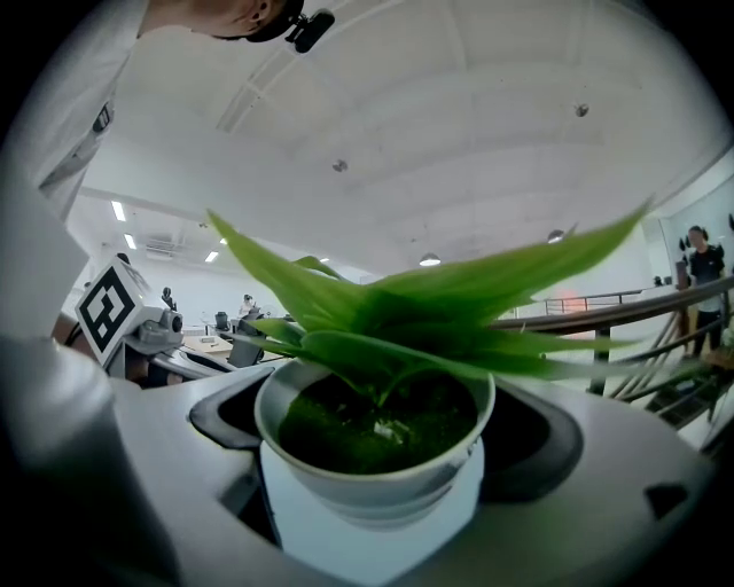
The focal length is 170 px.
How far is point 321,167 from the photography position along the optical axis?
9.024 feet

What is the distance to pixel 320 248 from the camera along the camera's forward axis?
317.7 cm

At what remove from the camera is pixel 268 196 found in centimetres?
215.9

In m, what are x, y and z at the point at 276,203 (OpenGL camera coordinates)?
(-1.471, 1.292, -2.292)

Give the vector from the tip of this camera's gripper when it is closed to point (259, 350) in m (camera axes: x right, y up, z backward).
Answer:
(-0.776, -0.382, -0.924)

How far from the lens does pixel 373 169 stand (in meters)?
2.900

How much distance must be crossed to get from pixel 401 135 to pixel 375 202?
179.7 cm

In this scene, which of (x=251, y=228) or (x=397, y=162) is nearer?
(x=251, y=228)

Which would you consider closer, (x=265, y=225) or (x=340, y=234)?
(x=265, y=225)

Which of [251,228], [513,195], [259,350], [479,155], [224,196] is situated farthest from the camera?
[513,195]

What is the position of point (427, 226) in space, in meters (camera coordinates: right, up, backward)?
(1.592, 1.796, -4.773)

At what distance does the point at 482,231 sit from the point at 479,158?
8.971ft

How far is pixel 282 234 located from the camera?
2.459 meters

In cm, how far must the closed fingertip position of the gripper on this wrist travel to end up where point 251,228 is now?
267.7

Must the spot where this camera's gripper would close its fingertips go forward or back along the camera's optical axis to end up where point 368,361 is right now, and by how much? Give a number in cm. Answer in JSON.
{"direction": "back", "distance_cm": 2.4}

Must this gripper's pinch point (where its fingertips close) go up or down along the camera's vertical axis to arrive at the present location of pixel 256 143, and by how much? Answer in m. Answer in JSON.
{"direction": "up", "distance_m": 2.151}

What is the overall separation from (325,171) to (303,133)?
88.8cm

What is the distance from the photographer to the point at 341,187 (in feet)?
10.993

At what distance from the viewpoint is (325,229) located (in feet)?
10.590

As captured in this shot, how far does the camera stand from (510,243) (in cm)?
509.8

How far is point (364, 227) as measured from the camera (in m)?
4.338

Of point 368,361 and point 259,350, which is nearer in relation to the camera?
point 368,361

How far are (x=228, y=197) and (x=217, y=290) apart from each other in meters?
5.316

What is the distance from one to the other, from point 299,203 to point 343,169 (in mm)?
1126

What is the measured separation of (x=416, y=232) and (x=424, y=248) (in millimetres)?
1089

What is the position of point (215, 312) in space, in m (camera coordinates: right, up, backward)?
(-5.760, -0.909, -4.962)

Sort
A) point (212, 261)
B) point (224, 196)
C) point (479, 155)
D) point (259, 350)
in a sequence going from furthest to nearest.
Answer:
point (212, 261) → point (479, 155) → point (224, 196) → point (259, 350)
